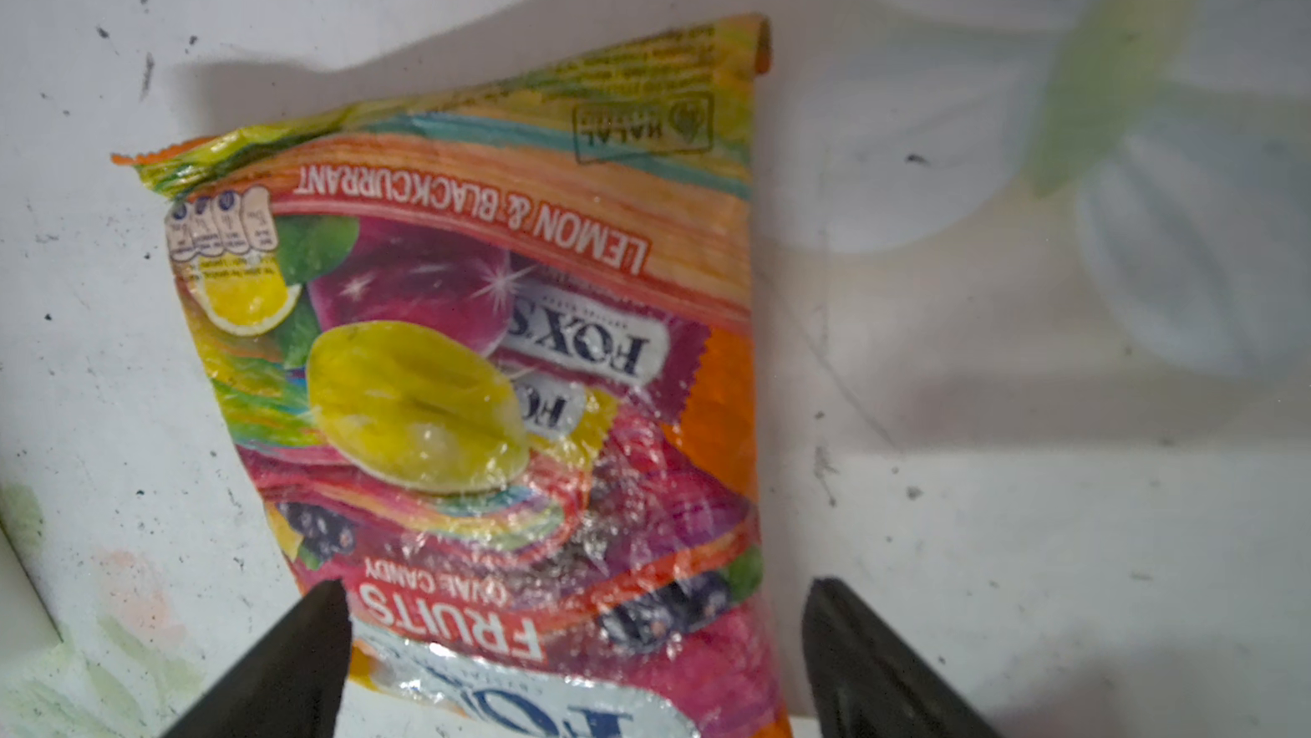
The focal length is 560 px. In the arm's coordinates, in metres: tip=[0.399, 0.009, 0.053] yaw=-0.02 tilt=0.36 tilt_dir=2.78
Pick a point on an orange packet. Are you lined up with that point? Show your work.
Orange packet: pixel (485, 369)
Spot straight below the gripper: (588, 567)
Offset right in the image ≈ -0.020 m
Offset up in the image ≈ 0.034 m
Image right, in the arm's axes = (cos(yaw), sin(yaw)) = (cos(-0.02), sin(-0.02)) = (1.000, -0.020)
Image up, in the arm's axes = (-sin(yaw), cos(yaw)) = (0.020, 1.000)
Move = offset right * image right + offset up * image up = -0.020 * (1.000, -0.020) + 0.034 * (0.020, 1.000) = (-0.019, 0.034) m
New position = tip + move = (0.399, 0.009) + (-0.019, 0.034) = (0.380, 0.043) m
Length of the move = sqrt((-0.019)^2 + 0.034^2) = 0.039 m
Lined up (within 0.02 m)? 0.039 >= 0.02, so no
